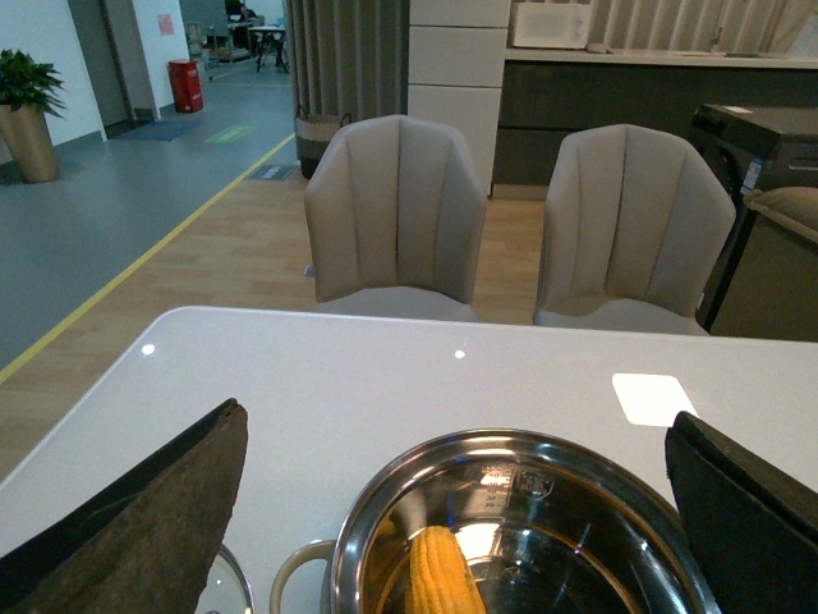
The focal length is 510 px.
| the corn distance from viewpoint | 14 inches |
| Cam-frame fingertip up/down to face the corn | Down |
